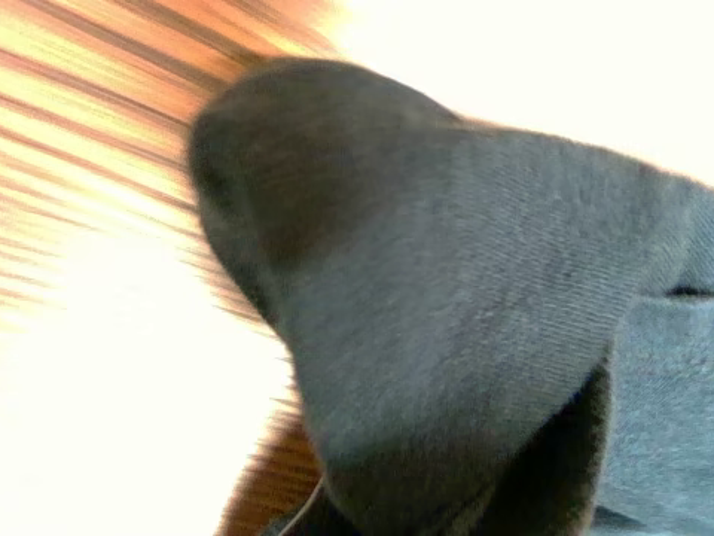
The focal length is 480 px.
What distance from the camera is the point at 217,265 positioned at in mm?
97

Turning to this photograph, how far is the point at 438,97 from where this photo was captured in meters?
0.087

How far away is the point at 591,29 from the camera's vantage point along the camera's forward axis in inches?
3.31

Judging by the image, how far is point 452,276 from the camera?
2.83 inches

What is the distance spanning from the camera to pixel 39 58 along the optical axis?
80 mm

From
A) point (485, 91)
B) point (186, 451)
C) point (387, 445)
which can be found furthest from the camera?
point (186, 451)

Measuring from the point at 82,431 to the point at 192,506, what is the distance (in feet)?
0.106

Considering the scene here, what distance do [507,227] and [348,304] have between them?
0.029 meters

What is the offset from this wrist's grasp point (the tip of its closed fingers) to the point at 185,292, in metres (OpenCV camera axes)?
(-0.041, -0.029, 0.003)

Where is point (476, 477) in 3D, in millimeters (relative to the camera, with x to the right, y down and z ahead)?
(17, 30, 67)

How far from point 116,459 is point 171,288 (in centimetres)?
4.5

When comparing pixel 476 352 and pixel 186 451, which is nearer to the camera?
pixel 476 352

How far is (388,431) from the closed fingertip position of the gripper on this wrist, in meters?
0.030

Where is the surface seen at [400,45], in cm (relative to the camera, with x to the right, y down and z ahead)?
(0.8, -3.9, 8.3)

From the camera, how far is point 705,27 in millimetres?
85

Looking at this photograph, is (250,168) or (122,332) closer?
(250,168)

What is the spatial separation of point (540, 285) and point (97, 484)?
4.24 inches

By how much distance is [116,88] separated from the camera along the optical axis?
0.271ft

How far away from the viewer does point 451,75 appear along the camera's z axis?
0.086 metres

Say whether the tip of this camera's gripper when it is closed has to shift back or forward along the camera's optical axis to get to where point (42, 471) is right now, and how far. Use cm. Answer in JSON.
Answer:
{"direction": "forward", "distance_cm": 1.7}

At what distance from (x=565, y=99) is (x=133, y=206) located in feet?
0.271

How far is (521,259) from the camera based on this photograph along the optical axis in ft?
0.247

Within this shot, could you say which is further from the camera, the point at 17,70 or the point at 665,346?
the point at 665,346

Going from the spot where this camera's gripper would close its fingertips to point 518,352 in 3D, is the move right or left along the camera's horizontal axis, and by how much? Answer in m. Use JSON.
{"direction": "right", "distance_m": 0.017}

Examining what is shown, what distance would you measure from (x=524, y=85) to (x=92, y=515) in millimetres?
135

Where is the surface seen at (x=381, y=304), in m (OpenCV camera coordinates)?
(0.004, 0.005, 0.069)

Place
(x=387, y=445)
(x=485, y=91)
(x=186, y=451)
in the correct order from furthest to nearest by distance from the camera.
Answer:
(x=186, y=451) > (x=485, y=91) > (x=387, y=445)
